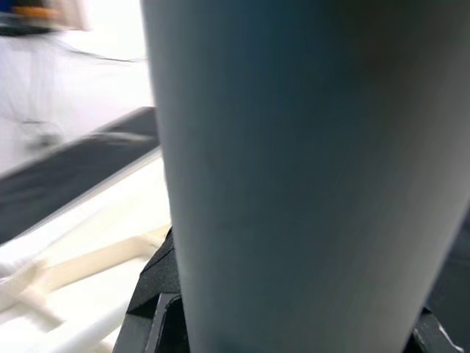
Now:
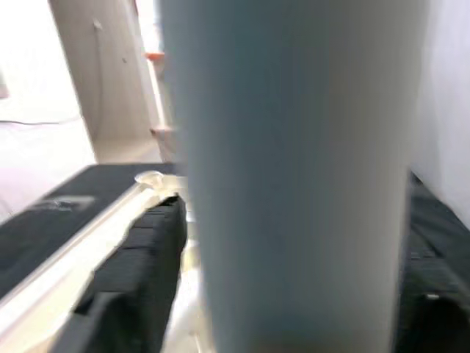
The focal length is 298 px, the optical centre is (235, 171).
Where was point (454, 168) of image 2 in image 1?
out of view
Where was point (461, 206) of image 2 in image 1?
out of view
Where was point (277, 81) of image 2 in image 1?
out of view
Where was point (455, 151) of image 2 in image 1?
out of view
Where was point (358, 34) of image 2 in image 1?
out of view
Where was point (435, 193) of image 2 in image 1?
out of view
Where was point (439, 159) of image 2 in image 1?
out of view
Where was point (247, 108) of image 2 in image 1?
out of view
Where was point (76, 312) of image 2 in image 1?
on the gripper
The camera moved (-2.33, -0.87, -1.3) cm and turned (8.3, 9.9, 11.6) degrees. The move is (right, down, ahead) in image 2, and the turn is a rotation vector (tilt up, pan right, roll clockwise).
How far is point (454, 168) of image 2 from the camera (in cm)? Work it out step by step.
In image 1: out of view, so can't triangulate
Estimated depth ≈ 43.0 cm
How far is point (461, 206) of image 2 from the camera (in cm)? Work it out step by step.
In image 1: out of view, so can't triangulate
Estimated depth ≈ 41.4 cm
